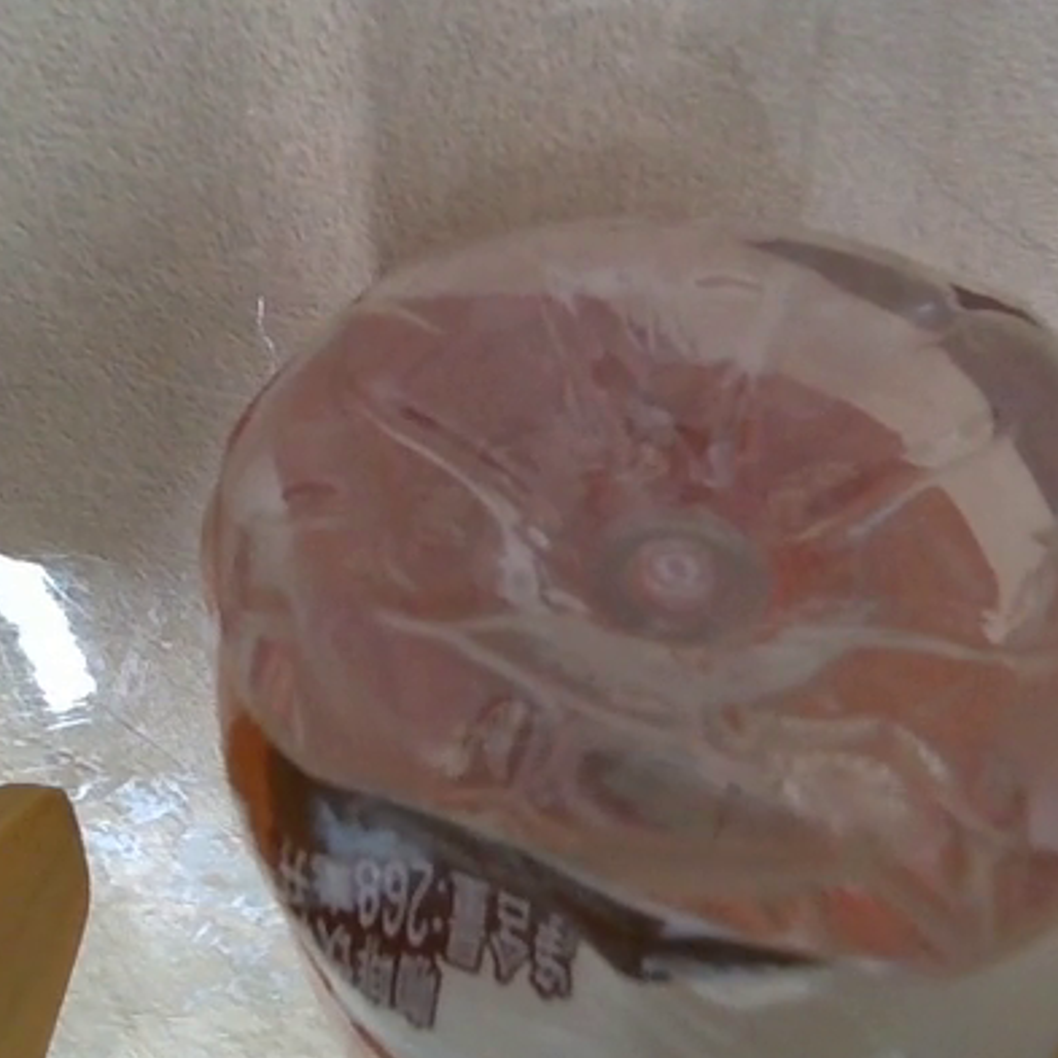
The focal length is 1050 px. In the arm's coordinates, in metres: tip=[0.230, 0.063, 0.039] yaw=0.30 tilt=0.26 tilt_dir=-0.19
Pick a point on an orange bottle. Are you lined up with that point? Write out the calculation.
Orange bottle: pixel (695, 658)
Where the gripper would land: (462, 620)
Error right in the picture: about 0.007 m
Error up in the picture: about 0.035 m (measured parallel to the ground, though from here the point appears below the landing spot)
Picture right, in the arm's axes = (cos(yaw), sin(yaw)) = (cos(0.30), sin(0.30)) = (0.955, 0.296)
Picture up, in the arm's axes = (-sin(yaw), cos(yaw)) = (-0.296, 0.955)
Move = error right * picture right + error up * picture up = 0.007 * (0.955, 0.296) + 0.035 * (-0.296, 0.955) = (-0.004, 0.035) m
Target = tip + move = (0.230, 0.063) + (-0.004, 0.035) = (0.226, 0.098) m
Length of the move = sqrt((-0.004)^2 + 0.035^2) = 0.035 m
Lined up (within 0.02 m)? 0.035 >= 0.02, so no
